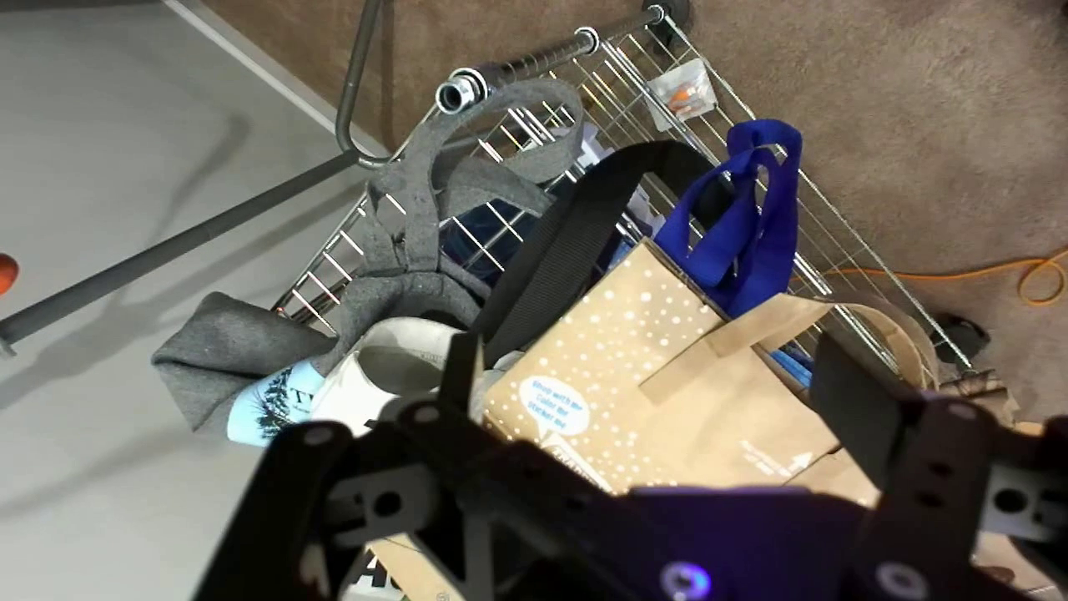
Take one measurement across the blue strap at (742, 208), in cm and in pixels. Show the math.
Physical size ~ 8.9 cm
Edges: (700, 177), (796, 248)
Size in the image = sqrt((796 - 700)**2 + (248 - 177)**2) = 119 px
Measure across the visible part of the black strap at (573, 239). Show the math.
Physical size ~ 4.7 cm
Edges: (546, 211), (595, 261)
Size in the image = sqrt((595 - 546)**2 + (261 - 211)**2) = 70 px
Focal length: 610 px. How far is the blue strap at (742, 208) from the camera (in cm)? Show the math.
Distance from the camera = focal length * physical size / size in the image = 610 * 8.9 / 119 = 45.6 cm
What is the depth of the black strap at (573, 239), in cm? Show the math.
Distance from the camera = focal length * physical size / size in the image = 610 * 4.7 / 70 = 41.0 cm
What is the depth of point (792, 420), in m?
0.38
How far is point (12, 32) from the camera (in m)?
1.17
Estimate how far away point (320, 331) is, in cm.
57.0
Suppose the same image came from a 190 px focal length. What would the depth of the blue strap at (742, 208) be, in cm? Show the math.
Distance from the camera = focal length * physical size / size in the image = 190 * 8.9 / 119 = 14.2 cm
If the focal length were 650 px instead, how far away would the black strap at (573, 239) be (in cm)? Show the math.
Distance from the camera = focal length * physical size / size in the image = 650 * 4.7 / 70 = 43.6 cm
